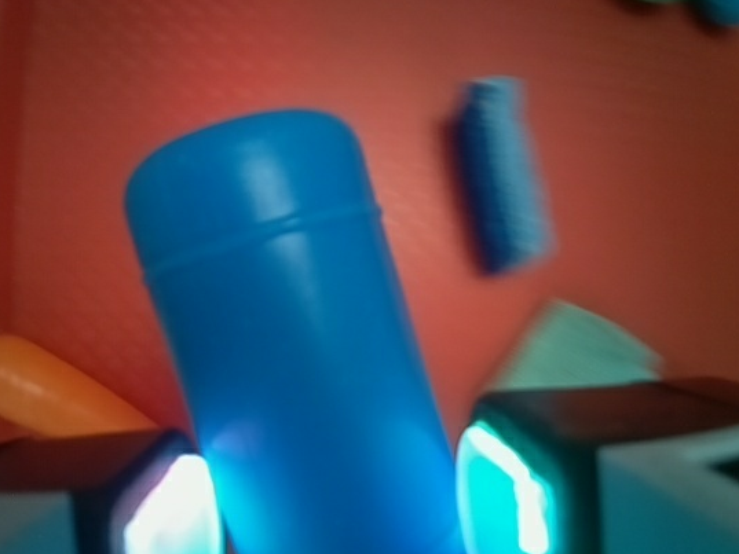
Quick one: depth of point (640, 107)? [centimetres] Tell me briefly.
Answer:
The depth is 20.7 cm.
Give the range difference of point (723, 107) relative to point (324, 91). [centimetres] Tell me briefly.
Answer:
Around 2.8 cm, I think.
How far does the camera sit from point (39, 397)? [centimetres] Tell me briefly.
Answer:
14.7 cm from the camera.
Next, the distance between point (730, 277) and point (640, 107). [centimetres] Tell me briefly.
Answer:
Around 9.0 cm.
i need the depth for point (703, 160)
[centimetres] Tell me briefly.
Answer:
About 21.2 cm.
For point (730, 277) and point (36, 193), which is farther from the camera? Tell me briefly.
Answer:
I'd go with point (730, 277).
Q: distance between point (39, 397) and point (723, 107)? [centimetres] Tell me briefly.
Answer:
The distance is about 32.1 cm.
